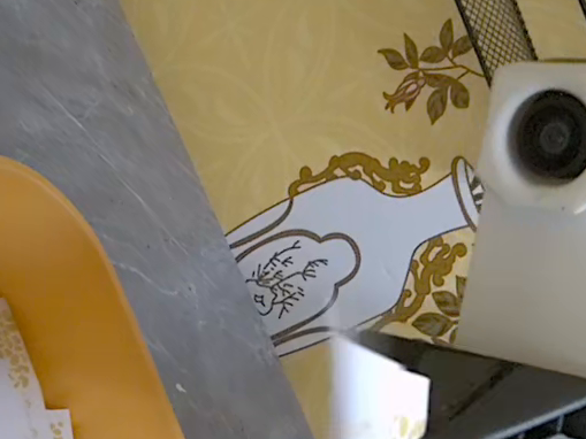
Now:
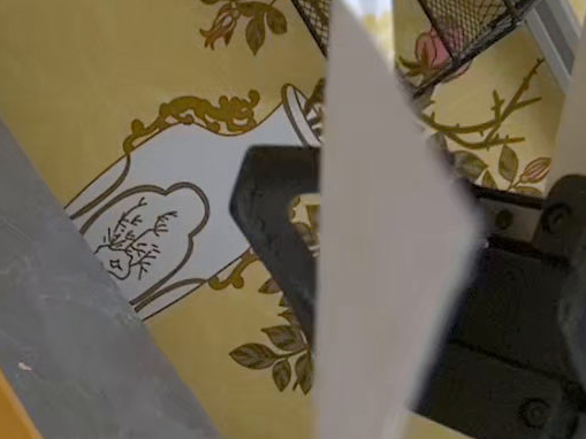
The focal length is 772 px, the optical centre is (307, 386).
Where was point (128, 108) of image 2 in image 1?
[300, 155]
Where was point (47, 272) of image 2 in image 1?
[208, 300]
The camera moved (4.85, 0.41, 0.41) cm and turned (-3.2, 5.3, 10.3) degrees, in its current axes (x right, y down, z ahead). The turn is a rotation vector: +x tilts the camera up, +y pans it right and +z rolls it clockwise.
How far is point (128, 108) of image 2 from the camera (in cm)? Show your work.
Same point in image 1: (300, 155)
Lens distortion: small, but non-square pixels can throw off triangulation
Estimated depth ≈ 66.7 cm
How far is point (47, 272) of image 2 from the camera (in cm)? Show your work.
Same point in image 1: (208, 300)
Lens distortion: small, but non-square pixels can throw off triangulation
Estimated depth ≈ 55.3 cm
